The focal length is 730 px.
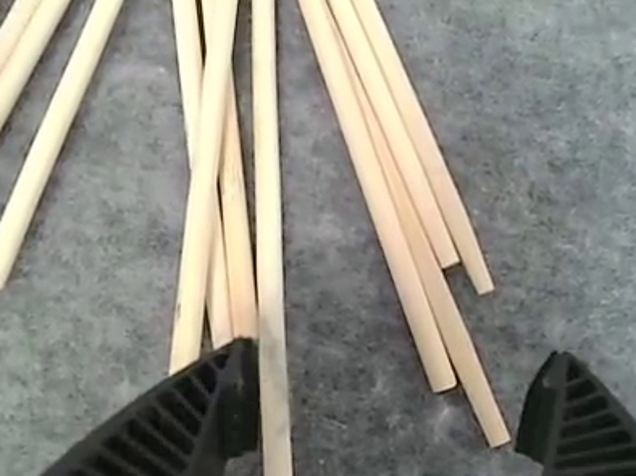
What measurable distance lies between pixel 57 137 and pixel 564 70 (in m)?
0.123

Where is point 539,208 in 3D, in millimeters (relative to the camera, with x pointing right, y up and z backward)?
(52, 7, -173)

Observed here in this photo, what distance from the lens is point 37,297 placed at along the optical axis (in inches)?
6.16

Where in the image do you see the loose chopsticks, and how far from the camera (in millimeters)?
(267,152), 168 millimeters

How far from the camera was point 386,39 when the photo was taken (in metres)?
0.178

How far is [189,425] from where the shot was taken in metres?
0.112

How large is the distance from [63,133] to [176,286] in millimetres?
45

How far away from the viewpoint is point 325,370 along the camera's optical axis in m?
0.158

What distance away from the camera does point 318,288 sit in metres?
0.163

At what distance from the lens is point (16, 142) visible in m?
0.166

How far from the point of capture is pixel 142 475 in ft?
0.316

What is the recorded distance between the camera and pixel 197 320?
155 mm

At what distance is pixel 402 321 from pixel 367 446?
1.09 inches

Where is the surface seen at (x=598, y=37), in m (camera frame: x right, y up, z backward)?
(0.070, 0.050, -0.188)

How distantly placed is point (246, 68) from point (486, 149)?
0.200 feet
